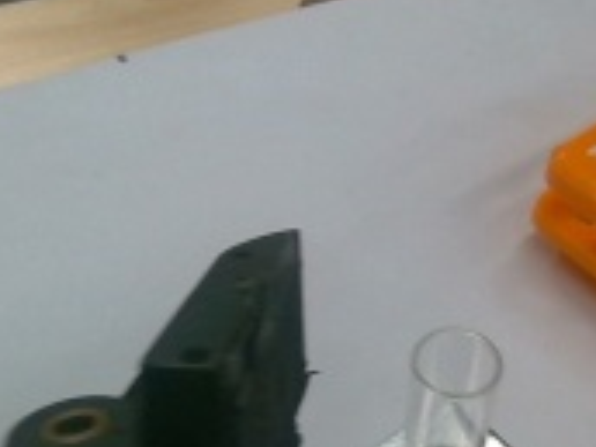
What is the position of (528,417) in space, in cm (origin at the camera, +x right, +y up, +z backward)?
(7.7, -6.5, -24.1)

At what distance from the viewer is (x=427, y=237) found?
11.85 inches

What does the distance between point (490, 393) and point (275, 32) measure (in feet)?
1.033

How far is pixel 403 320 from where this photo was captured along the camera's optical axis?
269 millimetres

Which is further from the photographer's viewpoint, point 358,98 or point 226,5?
point 226,5

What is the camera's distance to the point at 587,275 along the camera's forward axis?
0.288m

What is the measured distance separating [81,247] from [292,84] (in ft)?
0.448

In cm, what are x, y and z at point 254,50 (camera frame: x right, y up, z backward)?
(-1.9, 8.6, -39.0)

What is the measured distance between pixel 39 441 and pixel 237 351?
1.9 centimetres

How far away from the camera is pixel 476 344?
12.2cm

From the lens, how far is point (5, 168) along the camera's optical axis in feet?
1.032

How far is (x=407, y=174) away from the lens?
32.8 centimetres

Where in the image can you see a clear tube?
(452,424)

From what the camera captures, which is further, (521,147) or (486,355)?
(521,147)

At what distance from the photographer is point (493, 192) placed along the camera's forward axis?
32.3 cm

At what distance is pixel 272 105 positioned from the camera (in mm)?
358

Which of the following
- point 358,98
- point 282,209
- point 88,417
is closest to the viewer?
point 88,417

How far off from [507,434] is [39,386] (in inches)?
5.82
